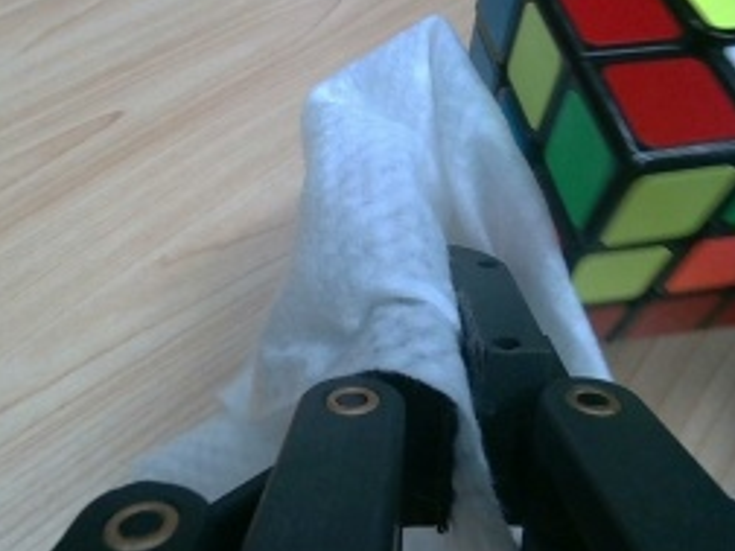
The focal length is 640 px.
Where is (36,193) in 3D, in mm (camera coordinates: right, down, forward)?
(-95, -23, 183)

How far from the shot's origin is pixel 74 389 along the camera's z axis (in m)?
0.150

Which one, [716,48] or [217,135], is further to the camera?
[217,135]

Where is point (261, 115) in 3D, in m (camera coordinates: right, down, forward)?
(-0.035, -0.052, 0.207)

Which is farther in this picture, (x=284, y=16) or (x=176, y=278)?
(x=284, y=16)

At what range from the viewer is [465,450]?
0.246 feet

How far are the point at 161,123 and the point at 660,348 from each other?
0.162m

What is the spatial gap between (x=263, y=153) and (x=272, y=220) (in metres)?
0.027

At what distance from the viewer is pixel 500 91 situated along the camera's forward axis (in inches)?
4.10

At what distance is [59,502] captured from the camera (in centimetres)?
13.6

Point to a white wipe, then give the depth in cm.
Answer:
(386, 237), 9.1 cm

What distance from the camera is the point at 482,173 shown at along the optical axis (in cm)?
10.0

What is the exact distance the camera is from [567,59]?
85 mm

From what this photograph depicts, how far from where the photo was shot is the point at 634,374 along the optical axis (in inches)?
6.42

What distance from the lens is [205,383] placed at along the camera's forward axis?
0.154 m

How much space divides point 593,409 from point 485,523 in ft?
0.067

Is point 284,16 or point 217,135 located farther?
point 284,16

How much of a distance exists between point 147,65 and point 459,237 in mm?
158
